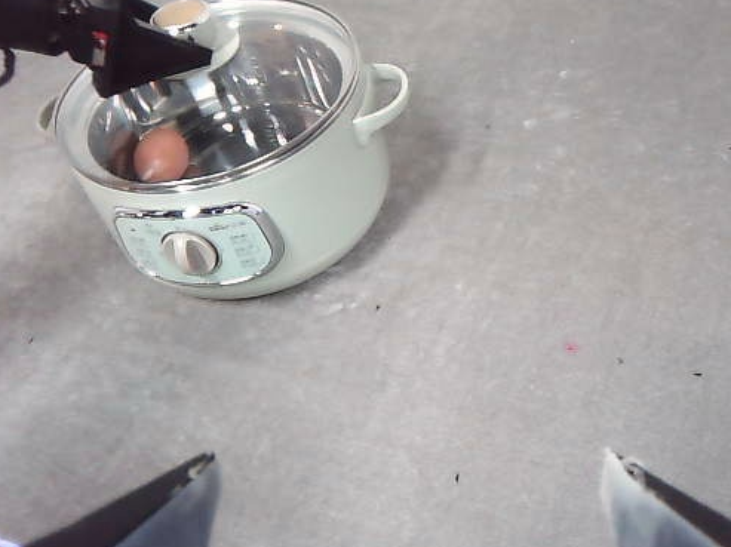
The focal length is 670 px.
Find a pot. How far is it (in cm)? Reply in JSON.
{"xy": [266, 187], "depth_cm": 46.6}
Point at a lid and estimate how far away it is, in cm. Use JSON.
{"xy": [180, 132], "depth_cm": 58.4}
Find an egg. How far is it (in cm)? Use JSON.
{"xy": [160, 159], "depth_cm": 57.0}
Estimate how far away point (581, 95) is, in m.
0.661
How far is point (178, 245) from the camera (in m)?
0.480
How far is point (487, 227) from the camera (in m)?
0.579
